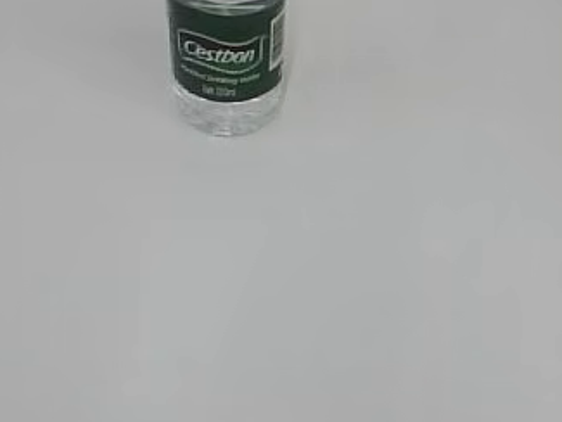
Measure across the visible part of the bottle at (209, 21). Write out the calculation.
Actual size ≈ 5.8 cm
Opposite edges: (168, 21), (286, 21)
Apparent size = 286 - 168 = 118 px
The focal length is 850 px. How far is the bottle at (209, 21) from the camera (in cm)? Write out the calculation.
Distance from the camera = focal length × actual size / apparent size = 850 × 5.8 / 118 = 41.8 cm
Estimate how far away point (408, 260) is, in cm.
43.6
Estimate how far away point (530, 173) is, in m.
0.486
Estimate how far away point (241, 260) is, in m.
0.423
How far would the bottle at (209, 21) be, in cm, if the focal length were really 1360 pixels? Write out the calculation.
Distance from the camera = focal length × actual size / apparent size = 1360 × 5.8 / 118 = 66.8 cm
